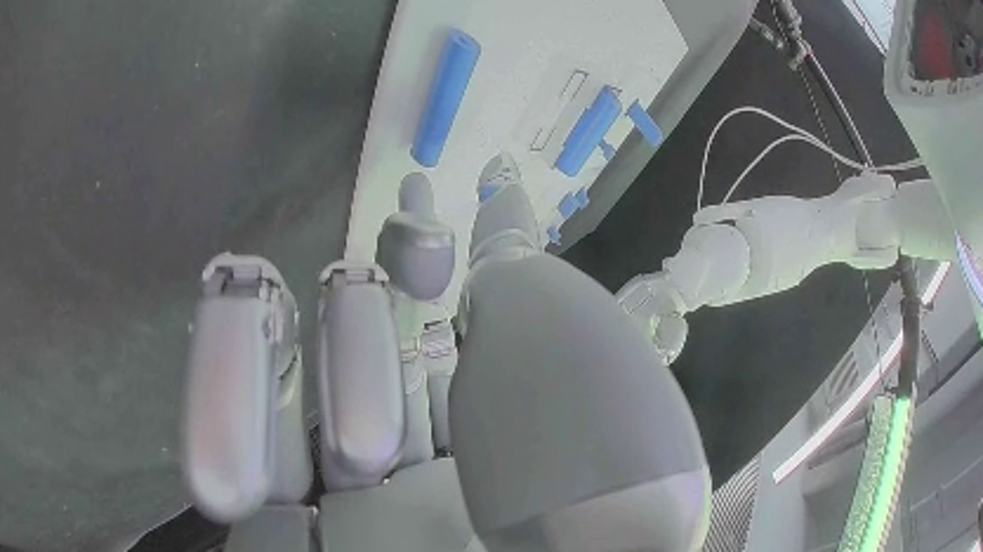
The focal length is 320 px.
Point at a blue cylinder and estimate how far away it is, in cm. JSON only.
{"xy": [460, 53], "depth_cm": 11.0}
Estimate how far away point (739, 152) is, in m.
0.641
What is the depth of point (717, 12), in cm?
29.8
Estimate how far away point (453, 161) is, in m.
0.184
